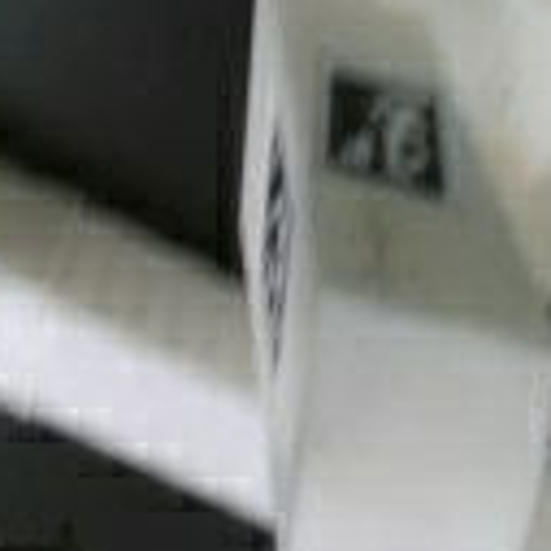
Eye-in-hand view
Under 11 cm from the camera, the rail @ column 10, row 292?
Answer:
No.
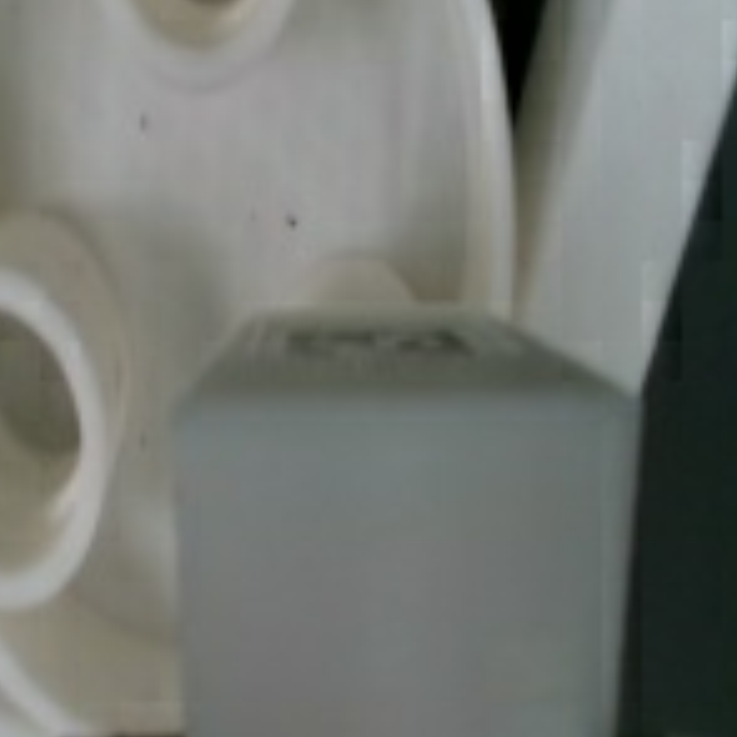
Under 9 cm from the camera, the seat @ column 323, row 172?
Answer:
No.
